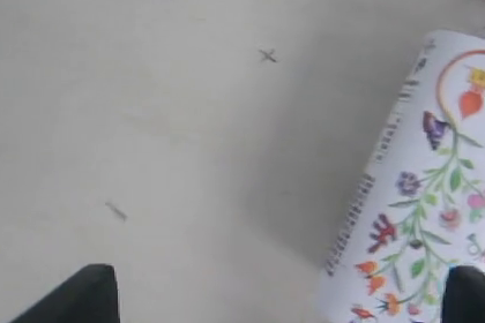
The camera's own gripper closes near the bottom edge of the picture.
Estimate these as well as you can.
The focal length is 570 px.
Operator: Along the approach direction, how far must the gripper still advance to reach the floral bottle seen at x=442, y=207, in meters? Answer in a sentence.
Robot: Along the tool axis, the floral bottle seen at x=442, y=207 sits beyond the tool tip by 0.067m.
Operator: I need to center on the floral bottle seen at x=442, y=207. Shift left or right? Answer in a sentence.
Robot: The side of the gripper that the floral bottle seen at x=442, y=207 is on is the right.
